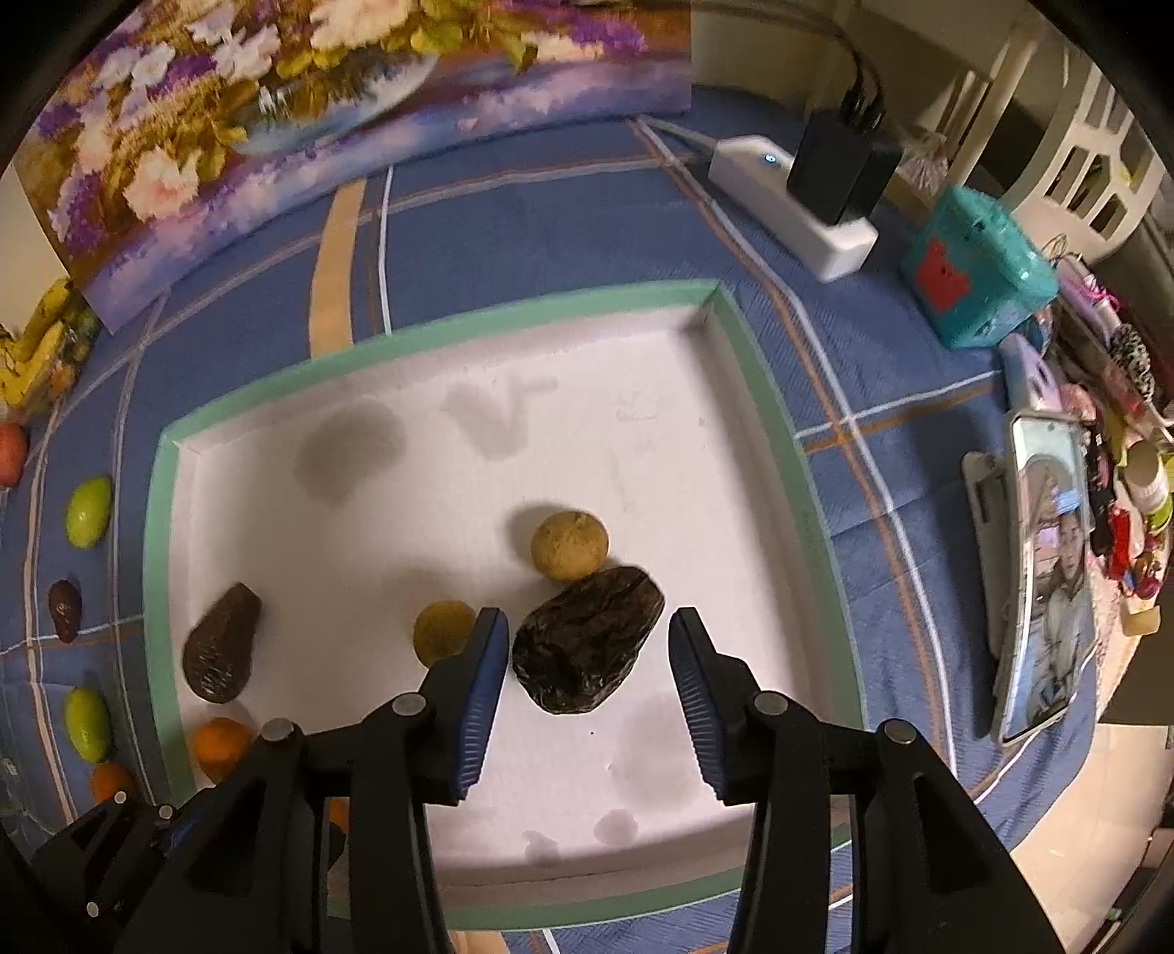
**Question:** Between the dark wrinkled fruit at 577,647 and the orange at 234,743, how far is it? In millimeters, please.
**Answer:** 152

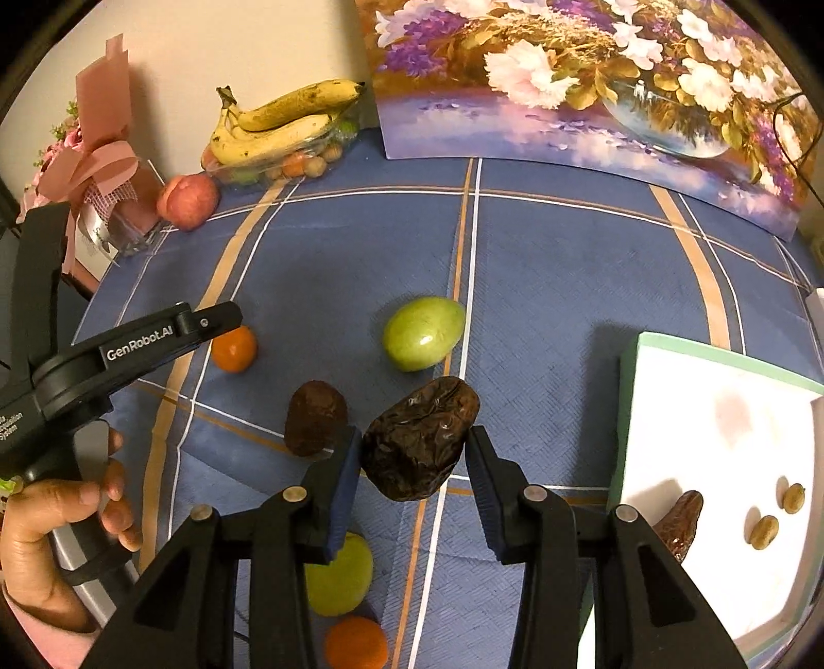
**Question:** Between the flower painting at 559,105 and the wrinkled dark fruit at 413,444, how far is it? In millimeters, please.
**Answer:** 314

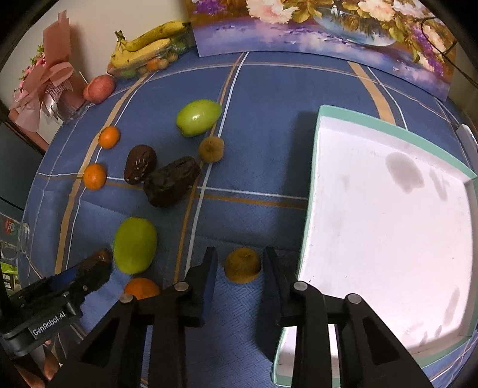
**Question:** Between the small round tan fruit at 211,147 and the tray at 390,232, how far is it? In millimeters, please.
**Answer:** 179

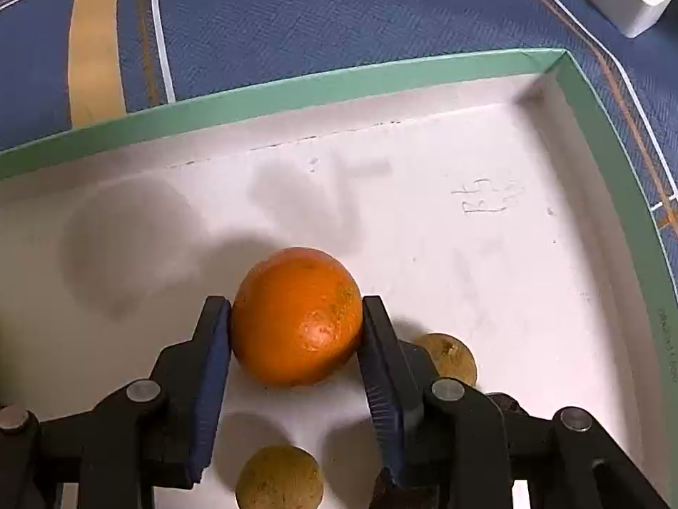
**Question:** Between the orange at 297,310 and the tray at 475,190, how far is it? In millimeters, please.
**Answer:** 84

